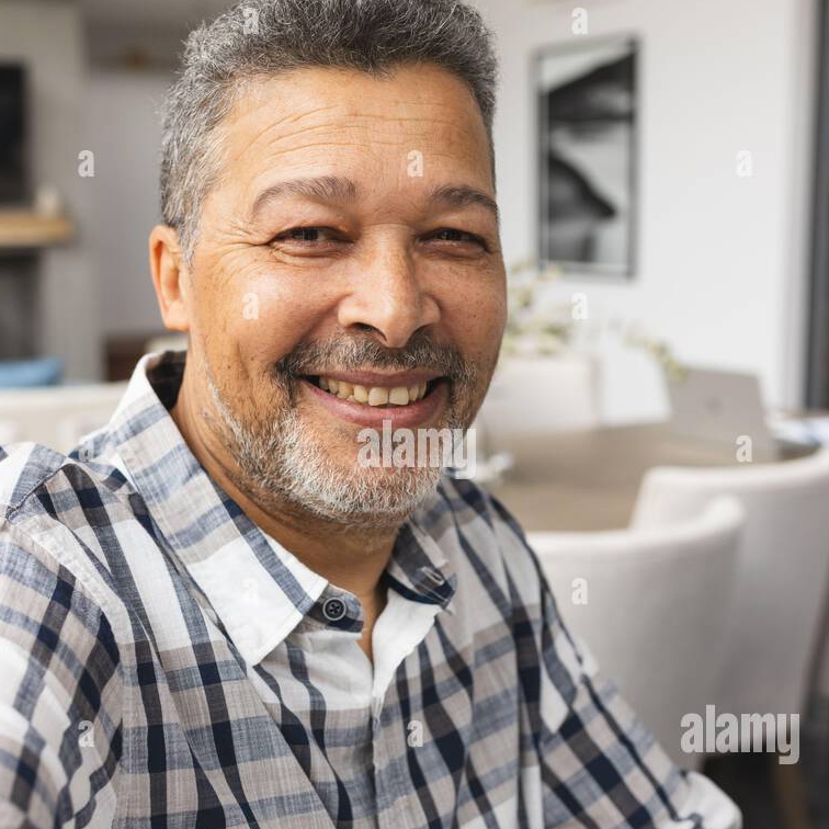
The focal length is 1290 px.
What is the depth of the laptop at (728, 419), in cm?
324.8
